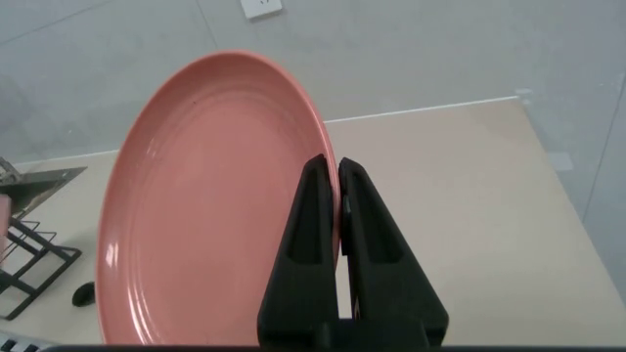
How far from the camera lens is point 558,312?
1.017ft

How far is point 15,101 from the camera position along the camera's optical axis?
42.52 inches

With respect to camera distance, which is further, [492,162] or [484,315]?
[492,162]

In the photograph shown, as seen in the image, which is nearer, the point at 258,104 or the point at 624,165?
the point at 258,104

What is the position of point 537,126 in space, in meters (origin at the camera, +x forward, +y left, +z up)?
(0.663, -0.472, 0.102)

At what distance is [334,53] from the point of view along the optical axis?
2.233 ft

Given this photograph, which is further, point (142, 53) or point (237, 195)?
point (142, 53)

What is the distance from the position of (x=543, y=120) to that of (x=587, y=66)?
117 mm

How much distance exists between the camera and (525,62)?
597 millimetres

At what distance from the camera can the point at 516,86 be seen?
0.629 metres

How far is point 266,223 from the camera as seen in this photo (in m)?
0.146

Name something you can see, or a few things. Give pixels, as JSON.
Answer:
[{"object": "black wire rack", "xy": [35, 259]}]

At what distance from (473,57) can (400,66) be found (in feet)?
0.452

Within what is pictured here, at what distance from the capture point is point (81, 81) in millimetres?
937

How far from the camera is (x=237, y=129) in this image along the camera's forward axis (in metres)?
0.160

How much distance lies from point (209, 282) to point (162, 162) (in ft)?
0.243

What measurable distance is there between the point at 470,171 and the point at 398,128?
0.641 feet

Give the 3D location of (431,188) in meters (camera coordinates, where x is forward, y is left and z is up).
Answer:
(0.495, -0.186, -0.020)
